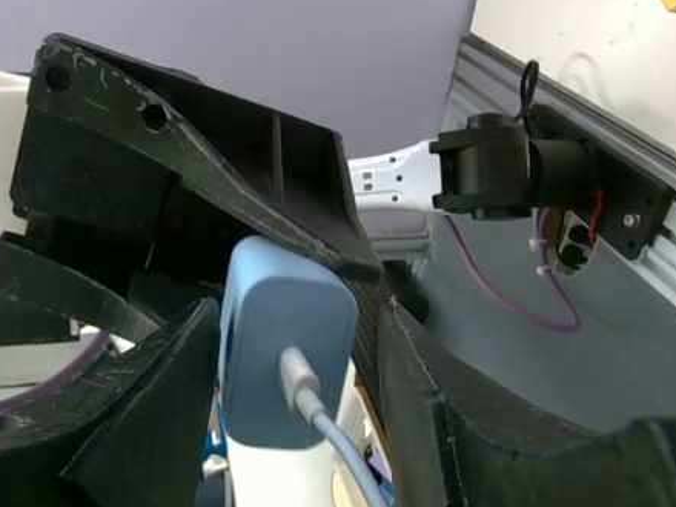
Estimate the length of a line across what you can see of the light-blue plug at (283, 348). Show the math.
Real size: about 4.5 cm
Edge pixels: (267, 447), (299, 256)
Size in pixels = sqrt((299 - 267)^2 + (447 - 256)^2) = 194 px
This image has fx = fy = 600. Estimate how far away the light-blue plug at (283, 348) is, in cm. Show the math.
Distance = focal length * real size / size in pixels = 600 * 4.5 / 194 = 13.9 cm
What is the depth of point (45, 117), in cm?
19.4
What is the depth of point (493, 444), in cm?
6.1
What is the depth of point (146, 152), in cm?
17.6
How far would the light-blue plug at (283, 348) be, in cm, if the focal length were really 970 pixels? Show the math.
Distance = focal length * real size / size in pixels = 970 * 4.5 / 194 = 22.5 cm
